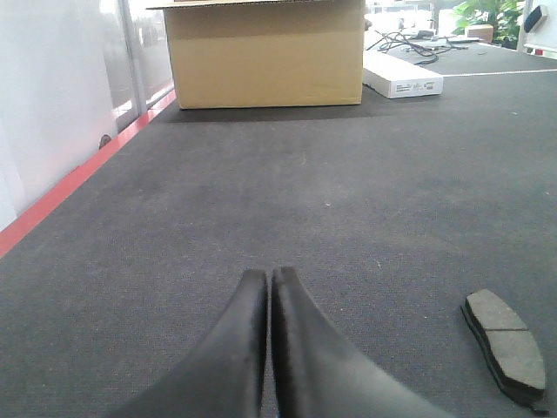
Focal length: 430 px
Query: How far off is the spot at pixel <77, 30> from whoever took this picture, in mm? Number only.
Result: 843
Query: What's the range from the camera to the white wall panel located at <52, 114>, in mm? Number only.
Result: 745
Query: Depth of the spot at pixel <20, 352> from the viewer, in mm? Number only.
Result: 349
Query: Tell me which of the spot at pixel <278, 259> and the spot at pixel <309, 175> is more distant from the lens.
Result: spot at pixel <309, 175>
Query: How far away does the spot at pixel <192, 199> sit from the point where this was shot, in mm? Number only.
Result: 594
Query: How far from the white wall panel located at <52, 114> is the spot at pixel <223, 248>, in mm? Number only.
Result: 465
